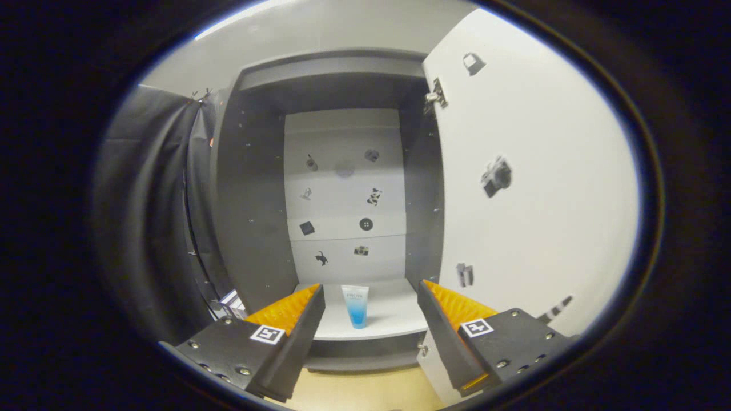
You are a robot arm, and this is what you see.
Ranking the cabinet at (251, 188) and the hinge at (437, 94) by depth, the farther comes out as the cabinet.
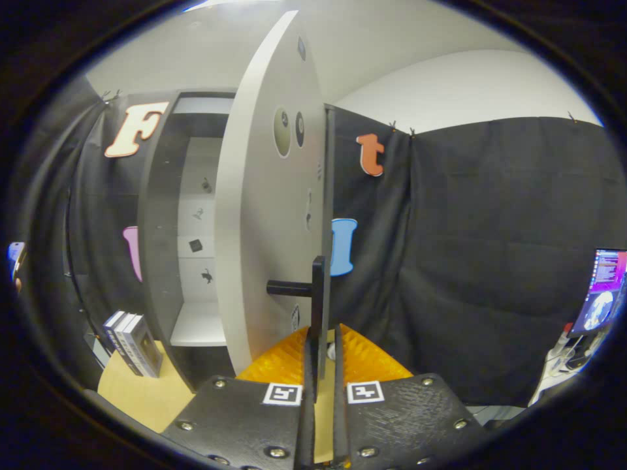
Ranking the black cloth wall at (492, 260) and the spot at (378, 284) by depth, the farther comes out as the spot at (378, 284).
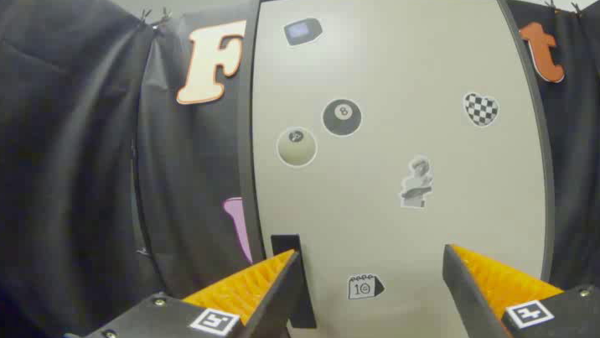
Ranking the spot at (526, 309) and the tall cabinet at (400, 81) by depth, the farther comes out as the tall cabinet at (400, 81).
